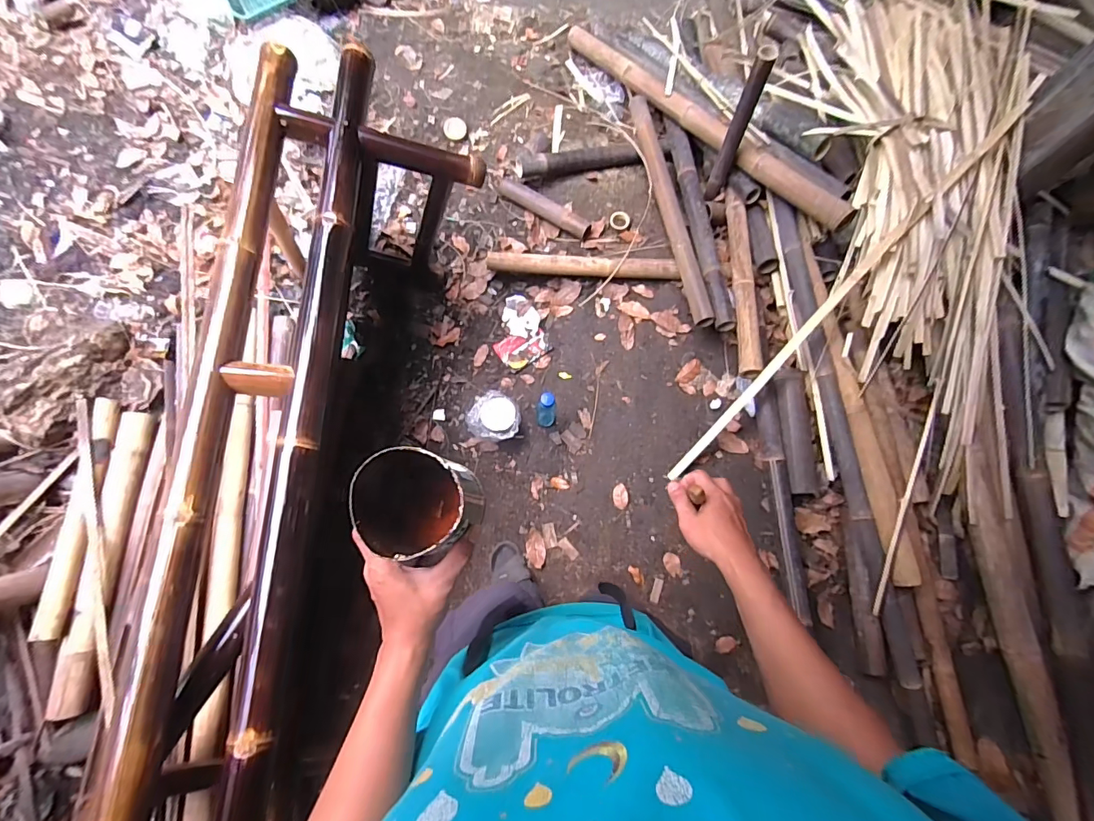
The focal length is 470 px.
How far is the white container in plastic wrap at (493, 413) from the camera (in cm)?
150.9
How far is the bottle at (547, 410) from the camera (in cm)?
147.8
